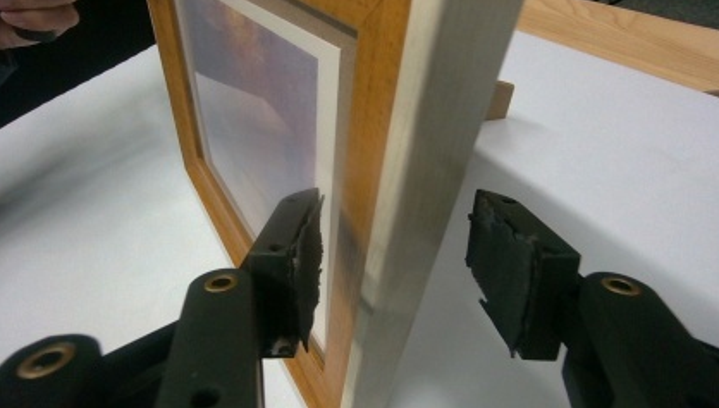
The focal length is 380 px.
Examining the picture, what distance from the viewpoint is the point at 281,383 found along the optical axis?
0.198 m

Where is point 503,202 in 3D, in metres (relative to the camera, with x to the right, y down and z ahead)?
(0.036, 0.000, 0.094)

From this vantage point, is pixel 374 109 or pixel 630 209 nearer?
pixel 374 109

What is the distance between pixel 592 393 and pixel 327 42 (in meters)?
0.086

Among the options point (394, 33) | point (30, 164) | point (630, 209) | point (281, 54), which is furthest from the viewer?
point (30, 164)

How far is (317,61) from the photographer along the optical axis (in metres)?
0.092

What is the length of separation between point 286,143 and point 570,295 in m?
0.114

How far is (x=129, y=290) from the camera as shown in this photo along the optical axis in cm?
26.3

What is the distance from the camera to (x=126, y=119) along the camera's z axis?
40.6 centimetres

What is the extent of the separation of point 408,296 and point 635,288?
2.24 inches

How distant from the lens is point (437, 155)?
0.293 feet

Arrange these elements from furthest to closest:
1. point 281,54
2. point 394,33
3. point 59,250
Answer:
point 59,250 → point 281,54 → point 394,33

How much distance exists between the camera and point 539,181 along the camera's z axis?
9.19 inches

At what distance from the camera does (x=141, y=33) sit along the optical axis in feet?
1.809

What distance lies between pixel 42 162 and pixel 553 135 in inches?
19.31

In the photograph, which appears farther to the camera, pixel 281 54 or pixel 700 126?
pixel 700 126

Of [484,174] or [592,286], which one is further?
[484,174]

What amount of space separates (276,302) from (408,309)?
4.4cm

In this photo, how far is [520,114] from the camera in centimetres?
27.0

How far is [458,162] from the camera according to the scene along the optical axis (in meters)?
0.095

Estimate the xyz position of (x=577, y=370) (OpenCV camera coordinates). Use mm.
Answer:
(39, 30, 66)

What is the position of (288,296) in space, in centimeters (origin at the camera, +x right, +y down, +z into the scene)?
(-1.4, 1.9, 7.5)

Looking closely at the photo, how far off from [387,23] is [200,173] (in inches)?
10.65
